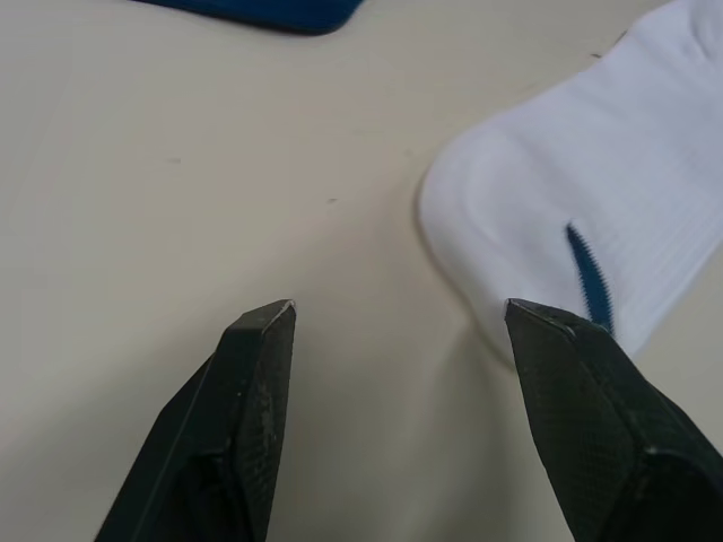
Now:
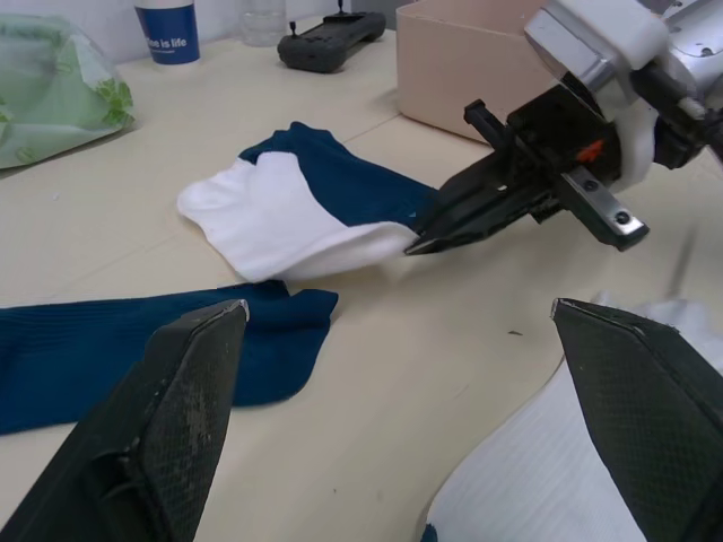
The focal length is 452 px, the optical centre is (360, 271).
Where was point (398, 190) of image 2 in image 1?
out of view
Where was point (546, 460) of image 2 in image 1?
[600, 177]
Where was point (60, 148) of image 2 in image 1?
out of view
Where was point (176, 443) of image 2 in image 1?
on the gripper
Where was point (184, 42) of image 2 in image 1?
out of view
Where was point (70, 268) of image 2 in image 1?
out of view
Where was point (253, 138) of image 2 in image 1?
out of view
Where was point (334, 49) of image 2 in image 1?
out of view
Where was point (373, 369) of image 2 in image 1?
[411, 43]
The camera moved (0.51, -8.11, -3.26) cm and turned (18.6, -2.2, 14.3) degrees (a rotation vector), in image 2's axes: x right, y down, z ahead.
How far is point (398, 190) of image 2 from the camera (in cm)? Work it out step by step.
Match in image 1: out of view, so can't triangulate
Depth: about 33.9 cm
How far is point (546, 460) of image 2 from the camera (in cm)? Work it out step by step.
Match in image 1: (600, 177)
Lens distortion: small
Without the rotation = (600, 177) rotated by (-18.6, 2.2, -14.3) degrees = (601, 266)
Parallax in y = 266 - 460 = -194 px
Pixels from centre = 266 - 271 = -5 px
Depth = (focal length * move down - pixels from centre * move ahead) / parallax = (452 * (-8.11) - (-5) * (-3.26)) / (-194) = (-3665.72 - 16.3) / (-194) = -3682.02 / (-194) = 19.0 cm
